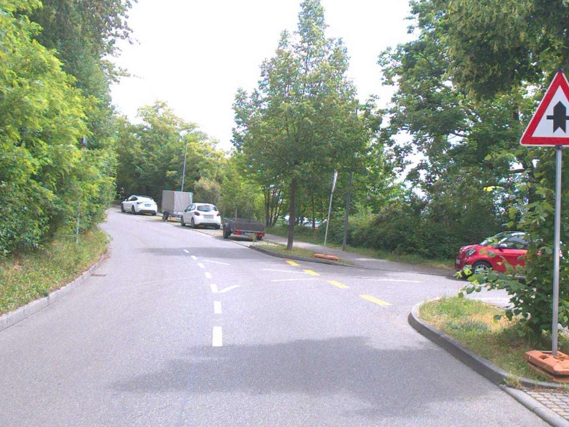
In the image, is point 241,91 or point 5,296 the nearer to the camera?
point 5,296

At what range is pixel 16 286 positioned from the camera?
11090mm

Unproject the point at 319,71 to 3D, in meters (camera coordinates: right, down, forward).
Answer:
(1.30, -5.02, 25.82)

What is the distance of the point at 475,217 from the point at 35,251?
17.3 meters

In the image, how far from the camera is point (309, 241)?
1362 inches

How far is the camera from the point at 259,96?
27.1m

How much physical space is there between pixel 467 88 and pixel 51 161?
24.4 ft

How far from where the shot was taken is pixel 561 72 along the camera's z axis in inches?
335

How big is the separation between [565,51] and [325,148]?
660 inches

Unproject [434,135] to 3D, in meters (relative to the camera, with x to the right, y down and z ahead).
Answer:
(6.17, -3.05, 28.27)

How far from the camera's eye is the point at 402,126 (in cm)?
2779

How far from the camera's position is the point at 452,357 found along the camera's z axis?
790cm

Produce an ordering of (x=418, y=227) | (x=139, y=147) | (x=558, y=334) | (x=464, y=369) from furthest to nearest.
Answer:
(x=139, y=147) → (x=418, y=227) → (x=558, y=334) → (x=464, y=369)

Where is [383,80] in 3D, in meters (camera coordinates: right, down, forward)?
(4.50, -5.76, 31.49)

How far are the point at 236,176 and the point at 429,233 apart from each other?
2839 centimetres

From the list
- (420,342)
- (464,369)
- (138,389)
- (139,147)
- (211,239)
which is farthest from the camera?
(139,147)

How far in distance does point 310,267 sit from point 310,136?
5.94m

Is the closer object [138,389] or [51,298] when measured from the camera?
[138,389]

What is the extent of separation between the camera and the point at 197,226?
42394 millimetres

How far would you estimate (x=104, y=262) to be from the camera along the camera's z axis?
67.2ft

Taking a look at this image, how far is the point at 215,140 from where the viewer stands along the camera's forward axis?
62.6 m

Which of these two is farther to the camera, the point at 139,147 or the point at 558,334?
the point at 139,147

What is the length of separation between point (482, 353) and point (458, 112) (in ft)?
59.1
